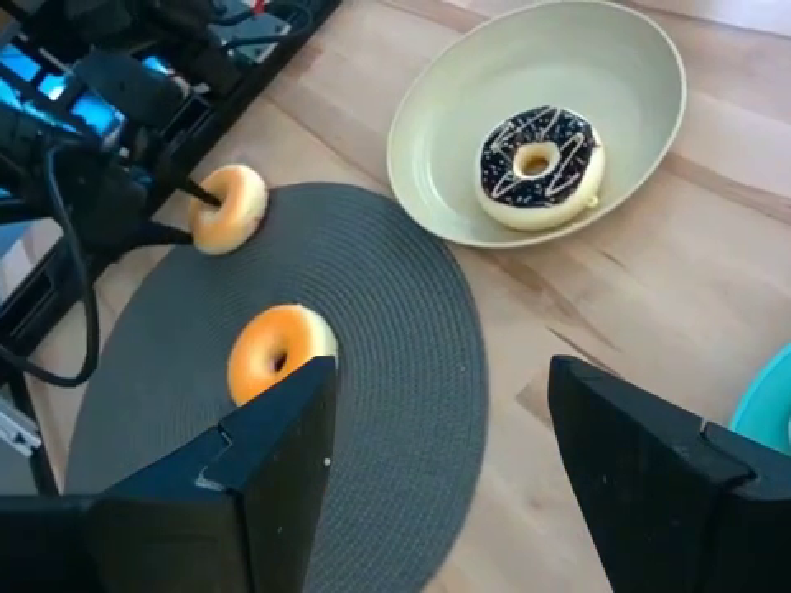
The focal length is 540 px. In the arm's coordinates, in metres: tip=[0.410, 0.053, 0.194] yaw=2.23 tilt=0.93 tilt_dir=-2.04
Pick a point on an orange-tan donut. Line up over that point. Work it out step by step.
Orange-tan donut: pixel (285, 336)
Where the gripper would land: (622, 482)
Gap right in the picture ≈ -0.192 m
Gap up in the picture ≈ 0.098 m
Picture right, in the arm's axes = (cos(yaw), sin(yaw)) = (cos(2.23), sin(2.23)) = (-0.612, 0.790)
Picture up, in the arm's axes = (-sin(yaw), cos(yaw)) = (-0.790, -0.612)
Move = gap right × picture right + gap up × picture up = -0.192 × (-0.612, 0.790) + 0.098 × (-0.790, -0.612) = (0.040, -0.212) m
Target = tip + move = (0.410, 0.053) + (0.040, -0.212) = (0.450, -0.159) m
Length of the move = √(0.040² + (-0.212)²) = 0.216 m
Lined up before the move (within 0.02 m)? 0.216 ≥ 0.02, so no
